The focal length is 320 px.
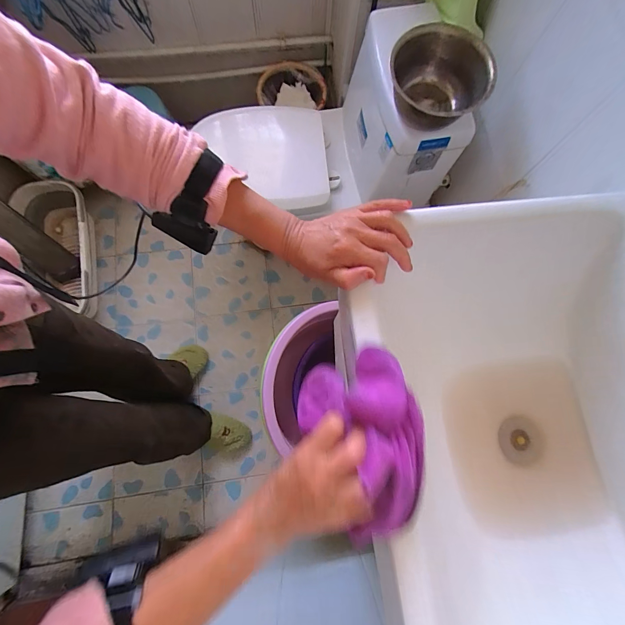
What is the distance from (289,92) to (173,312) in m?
0.943

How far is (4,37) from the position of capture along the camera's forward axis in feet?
0.700

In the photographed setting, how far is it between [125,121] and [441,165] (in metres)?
0.715

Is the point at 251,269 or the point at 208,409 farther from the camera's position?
the point at 251,269

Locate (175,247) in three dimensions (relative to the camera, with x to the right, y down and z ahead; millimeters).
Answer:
(-569, -269, 1319)

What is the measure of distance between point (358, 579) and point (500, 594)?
0.454 meters

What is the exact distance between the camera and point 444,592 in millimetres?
401

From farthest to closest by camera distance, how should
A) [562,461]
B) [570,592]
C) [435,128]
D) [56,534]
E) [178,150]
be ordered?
[56,534] > [435,128] > [562,461] > [570,592] > [178,150]

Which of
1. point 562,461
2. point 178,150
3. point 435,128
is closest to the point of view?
point 178,150

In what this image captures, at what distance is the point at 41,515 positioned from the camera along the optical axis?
1036 mm

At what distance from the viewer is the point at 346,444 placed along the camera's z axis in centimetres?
28.4

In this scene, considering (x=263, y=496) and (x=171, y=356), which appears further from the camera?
(x=171, y=356)

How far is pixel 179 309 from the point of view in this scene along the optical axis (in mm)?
1264

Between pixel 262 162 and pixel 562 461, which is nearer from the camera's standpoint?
pixel 562 461

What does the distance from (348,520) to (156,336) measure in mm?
1131

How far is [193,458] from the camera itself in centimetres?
113.1

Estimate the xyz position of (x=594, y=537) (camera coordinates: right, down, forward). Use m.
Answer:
(0.349, 0.277, 0.392)

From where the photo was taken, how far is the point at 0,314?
37.3cm

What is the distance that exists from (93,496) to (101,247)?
0.940 meters

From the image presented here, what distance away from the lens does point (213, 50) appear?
1.177 m

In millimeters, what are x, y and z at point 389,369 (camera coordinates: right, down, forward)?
(78, 57, 321)

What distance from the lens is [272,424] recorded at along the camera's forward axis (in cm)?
73.7

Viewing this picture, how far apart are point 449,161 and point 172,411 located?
3.226 feet
